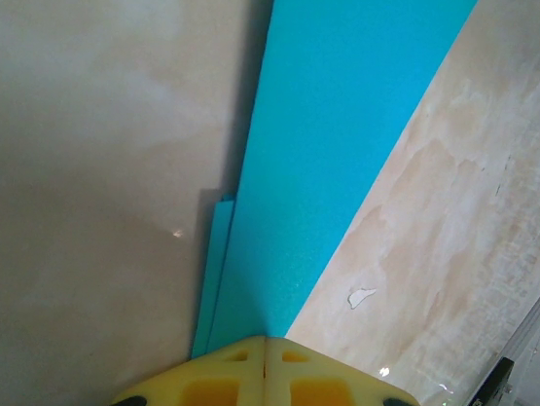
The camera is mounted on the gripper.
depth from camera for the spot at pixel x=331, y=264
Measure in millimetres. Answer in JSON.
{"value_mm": 104}
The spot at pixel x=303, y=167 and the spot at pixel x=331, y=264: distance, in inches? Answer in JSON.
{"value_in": 1.4}
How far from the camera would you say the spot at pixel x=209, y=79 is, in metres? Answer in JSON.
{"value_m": 0.062}
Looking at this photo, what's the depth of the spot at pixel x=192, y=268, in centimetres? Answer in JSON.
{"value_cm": 7.1}
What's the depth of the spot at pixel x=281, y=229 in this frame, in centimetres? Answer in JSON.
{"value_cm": 8.0}
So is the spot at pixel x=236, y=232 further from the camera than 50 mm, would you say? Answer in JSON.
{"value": true}
